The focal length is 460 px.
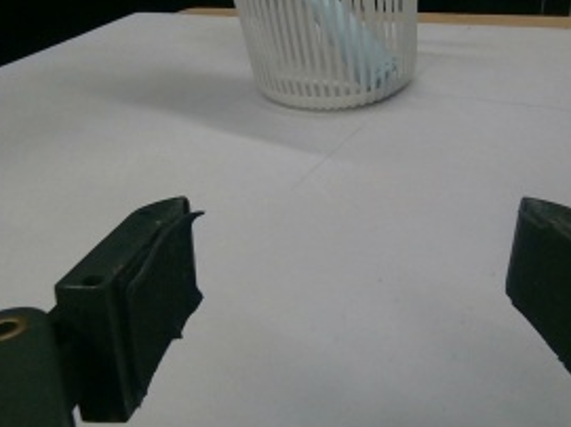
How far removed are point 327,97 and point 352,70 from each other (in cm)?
2.4

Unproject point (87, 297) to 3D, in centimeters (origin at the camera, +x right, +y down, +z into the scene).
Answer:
(-2.8, 1.2, 6.7)

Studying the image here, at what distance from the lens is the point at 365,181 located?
24.6 cm

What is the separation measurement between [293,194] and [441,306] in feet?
0.34

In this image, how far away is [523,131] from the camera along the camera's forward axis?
25.6cm

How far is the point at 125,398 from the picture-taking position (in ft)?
0.24

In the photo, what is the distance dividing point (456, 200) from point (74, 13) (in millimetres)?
831

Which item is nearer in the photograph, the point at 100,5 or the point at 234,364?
the point at 234,364

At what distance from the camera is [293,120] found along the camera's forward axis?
320mm

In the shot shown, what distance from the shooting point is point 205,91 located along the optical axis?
1.289ft

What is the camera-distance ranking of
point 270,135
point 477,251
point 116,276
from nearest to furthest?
1. point 116,276
2. point 477,251
3. point 270,135

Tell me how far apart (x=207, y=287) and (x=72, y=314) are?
0.14 meters

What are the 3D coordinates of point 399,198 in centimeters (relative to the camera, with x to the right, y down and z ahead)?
(5.8, -0.7, 22.8)

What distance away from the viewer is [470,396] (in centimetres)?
14.2

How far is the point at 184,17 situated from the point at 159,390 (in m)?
0.56

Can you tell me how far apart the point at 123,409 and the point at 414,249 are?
151 millimetres

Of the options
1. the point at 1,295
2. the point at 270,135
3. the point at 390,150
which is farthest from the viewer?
the point at 270,135

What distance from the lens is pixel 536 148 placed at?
0.790 ft

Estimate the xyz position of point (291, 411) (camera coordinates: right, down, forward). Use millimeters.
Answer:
(2, 65, 151)

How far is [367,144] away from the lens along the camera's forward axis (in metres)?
0.28

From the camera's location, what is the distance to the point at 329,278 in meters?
0.19

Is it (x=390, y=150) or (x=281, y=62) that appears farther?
(x=281, y=62)

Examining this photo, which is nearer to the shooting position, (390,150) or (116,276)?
(116,276)
